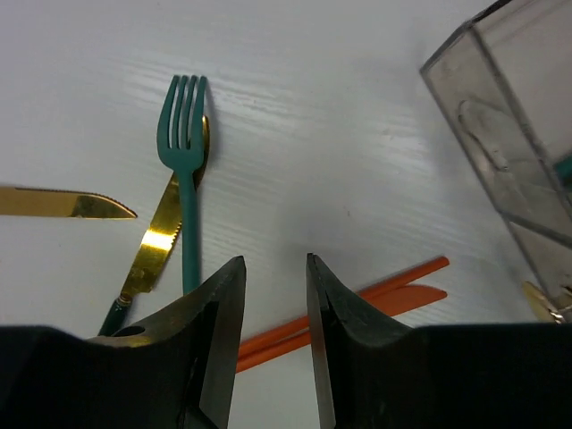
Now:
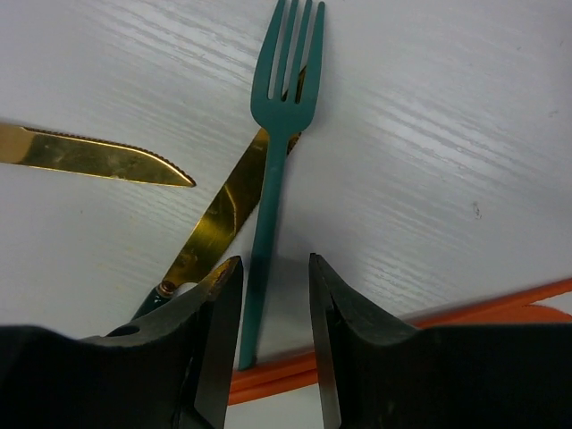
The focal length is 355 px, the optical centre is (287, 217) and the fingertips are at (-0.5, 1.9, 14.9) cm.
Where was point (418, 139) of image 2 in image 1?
[290, 163]
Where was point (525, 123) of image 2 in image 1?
[369, 141]
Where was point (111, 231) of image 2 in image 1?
[81, 259]
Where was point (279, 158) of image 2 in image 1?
[188, 190]
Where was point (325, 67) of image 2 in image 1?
[211, 119]
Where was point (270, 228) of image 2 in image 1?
[193, 243]
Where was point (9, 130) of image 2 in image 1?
[5, 191]
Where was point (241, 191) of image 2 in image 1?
[169, 217]
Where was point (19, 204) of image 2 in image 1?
[14, 245]
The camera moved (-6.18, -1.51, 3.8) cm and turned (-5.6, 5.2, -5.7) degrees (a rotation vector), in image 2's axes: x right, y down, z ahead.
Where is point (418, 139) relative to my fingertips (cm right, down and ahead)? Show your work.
In image 1: (290, 163)
Lens distortion: small
Without the rotation = (290, 163) rotated by (5.6, -5.2, 5.7) degrees = (265, 126)
Parallax in x = 265 - 418 = -153 px
Pixels from centre = 265 - 287 = -22 px
Depth = (focal length * move right - pixels from centre * move ahead) / parallax = (355 * (-6.18) - (-22) * 3.8) / (-153) = (-2193.9 - (-83.6)) / (-153) = -2110.3 / (-153) = 13.8 cm
Right of the camera = (x - centre x) * depth / focal length = (418 - 287) * 13.8 / 355 = 5.1 cm
Down from the camera = (y - centre y) * depth / focal length = (139 - 217) * 13.8 / 355 = -3.0 cm
Offset = (right, down, depth) - fingertips = (5.1, -3.0, 13.8) - (-0.5, 1.9, 14.9) = (5.6, -4.9, -1.1) cm
Between the fingers? no
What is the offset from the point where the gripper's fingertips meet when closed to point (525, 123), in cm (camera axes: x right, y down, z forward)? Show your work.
In image 1: (369, 141)
Lens distortion: small
Without the rotation = (369, 141) rotated by (5.6, -5.2, 5.7) degrees = (346, 113)
Parallax in x = 346 - 525 = -179 px
Pixels from centre = 346 - 287 = 59 px
Depth = (focal length * move right - pixels from centre * move ahead) / parallax = (355 * (-6.18) - 59 * 3.8) / (-179) = (-2193.9 - 224.2) / (-179) = -2418.1 / (-179) = 13.5 cm
Right of the camera ≈ 9.2 cm
Down from the camera ≈ -3.6 cm
Offset = (right, down, depth) - fingertips = (9.2, -3.6, 13.5) - (-0.5, 1.9, 14.9) = (9.7, -5.5, -1.4) cm
Between the fingers? no
